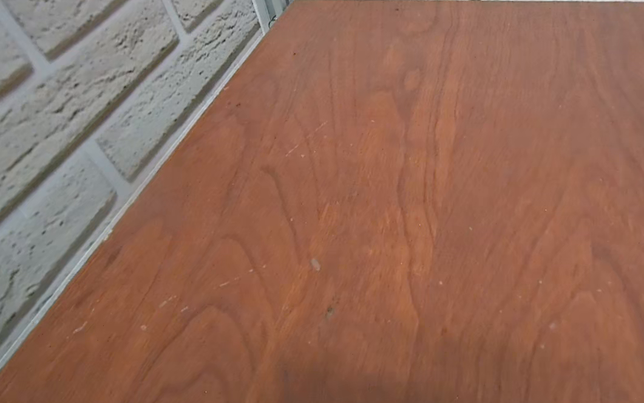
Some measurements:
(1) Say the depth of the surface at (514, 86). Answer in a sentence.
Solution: Relative to the camera, the surface at (514, 86) sits at a depth of 0.27 m.
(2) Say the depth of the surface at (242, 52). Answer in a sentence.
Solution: Relative to the camera, the surface at (242, 52) sits at a depth of 0.43 m.
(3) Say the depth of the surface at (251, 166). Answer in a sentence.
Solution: Relative to the camera, the surface at (251, 166) sits at a depth of 0.28 m.
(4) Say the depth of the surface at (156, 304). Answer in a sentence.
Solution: Relative to the camera, the surface at (156, 304) sits at a depth of 0.22 m.
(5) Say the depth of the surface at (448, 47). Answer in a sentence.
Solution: Relative to the camera, the surface at (448, 47) sits at a depth of 0.32 m.
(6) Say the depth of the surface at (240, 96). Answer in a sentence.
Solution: Relative to the camera, the surface at (240, 96) sits at a depth of 0.34 m.
